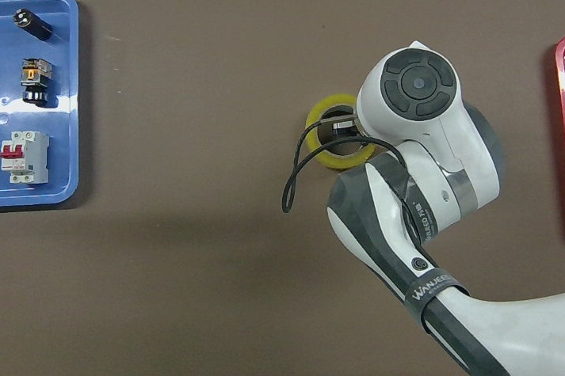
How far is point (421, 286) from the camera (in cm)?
44.8
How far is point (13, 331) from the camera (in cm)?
81.6
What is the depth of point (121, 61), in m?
0.875
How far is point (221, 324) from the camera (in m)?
0.830
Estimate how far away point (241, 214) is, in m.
0.847
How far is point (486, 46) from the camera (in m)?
0.875
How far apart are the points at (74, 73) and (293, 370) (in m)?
0.567
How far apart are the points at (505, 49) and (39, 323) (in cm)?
83.8
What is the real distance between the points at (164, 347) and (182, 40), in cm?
48.0
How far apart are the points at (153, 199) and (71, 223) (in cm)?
12.9
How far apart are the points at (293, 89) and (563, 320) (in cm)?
56.8
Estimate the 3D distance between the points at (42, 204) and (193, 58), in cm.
32.4
